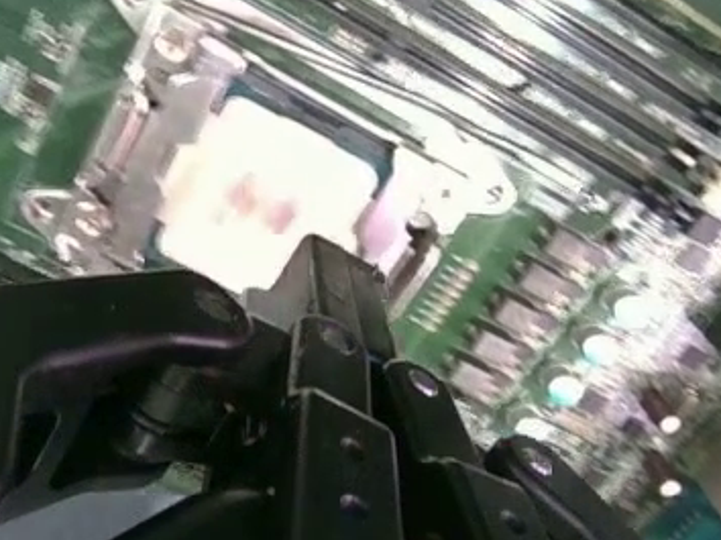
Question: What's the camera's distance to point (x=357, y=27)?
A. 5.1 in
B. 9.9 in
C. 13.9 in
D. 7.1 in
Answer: D.

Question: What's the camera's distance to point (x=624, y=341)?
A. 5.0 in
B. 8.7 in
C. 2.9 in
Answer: B.

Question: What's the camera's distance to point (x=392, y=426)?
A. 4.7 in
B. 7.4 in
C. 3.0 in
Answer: A.

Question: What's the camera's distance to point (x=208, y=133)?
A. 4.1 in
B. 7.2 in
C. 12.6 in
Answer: B.

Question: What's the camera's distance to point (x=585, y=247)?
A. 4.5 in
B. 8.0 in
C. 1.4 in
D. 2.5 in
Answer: B.

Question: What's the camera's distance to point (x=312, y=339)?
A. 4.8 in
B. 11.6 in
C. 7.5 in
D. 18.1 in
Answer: A.

